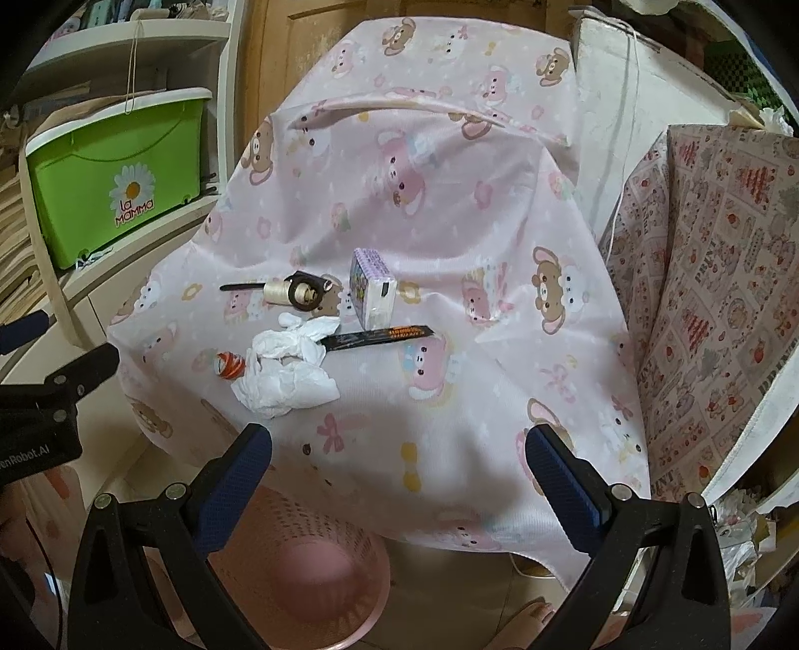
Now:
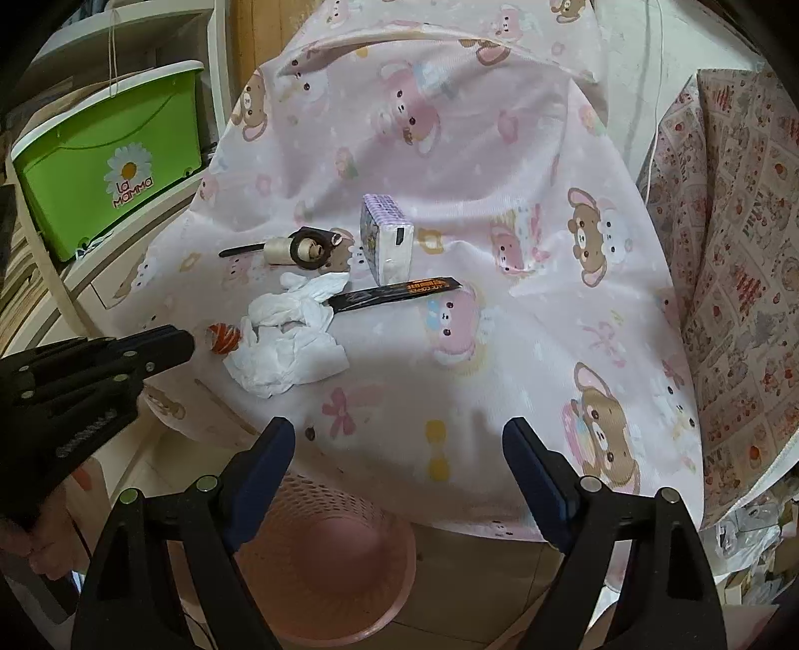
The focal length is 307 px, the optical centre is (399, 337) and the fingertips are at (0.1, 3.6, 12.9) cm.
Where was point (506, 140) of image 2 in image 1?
[480, 206]
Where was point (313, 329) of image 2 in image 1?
[309, 364]
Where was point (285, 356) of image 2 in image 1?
[287, 385]
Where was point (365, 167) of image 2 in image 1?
[357, 223]
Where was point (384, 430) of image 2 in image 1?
[368, 449]
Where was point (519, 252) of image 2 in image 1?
[486, 304]
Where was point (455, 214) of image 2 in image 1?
[432, 270]
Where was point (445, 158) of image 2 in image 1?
[427, 220]
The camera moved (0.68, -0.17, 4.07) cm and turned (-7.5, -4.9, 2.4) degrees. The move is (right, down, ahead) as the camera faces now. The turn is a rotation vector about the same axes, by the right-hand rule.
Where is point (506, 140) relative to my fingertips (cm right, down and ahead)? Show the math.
Match in image 1: (480, 206)
Lens distortion: too large to triangulate
Depth by eye ~ 20.2 cm
Right of the camera ~ 8.7 cm
Down from the camera ~ -16.1 cm
Offset = (right, down, depth) - fingertips = (8.7, -16.1, 20.2) - (0.1, 3.6, 12.9) = (8.6, -19.7, 7.3) cm
Would the fingertips close on that exact spot? no
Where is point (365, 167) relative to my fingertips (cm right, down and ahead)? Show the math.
Match in image 1: (357, 223)
Lens distortion: too large to triangulate
Depth by eye ~ 25.0 cm
Right of the camera ~ -3.1 cm
Down from the camera ~ -15.5 cm
Offset = (right, down, depth) - fingertips = (-3.1, -15.5, 25.0) - (0.1, 3.6, 12.9) = (-3.2, -19.1, 12.1) cm
Would the fingertips close on that exact spot? no
